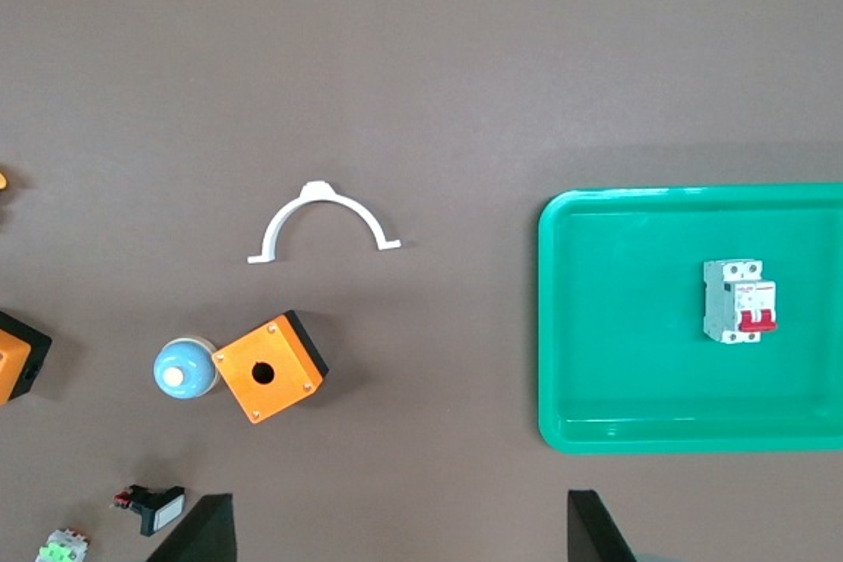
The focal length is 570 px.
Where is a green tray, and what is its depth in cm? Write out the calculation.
Position in the image: (625, 369)
Opposite edges: (716, 186), (716, 451)
Apparent span = 451 - 186 = 265 px
Actual span ≈ 26.4 cm
Depth = focal length × actual span / apparent span = 570 × 26.4 / 265 = 56.8 cm
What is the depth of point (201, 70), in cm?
54.8
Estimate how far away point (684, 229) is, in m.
0.561
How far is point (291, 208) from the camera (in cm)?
55.0
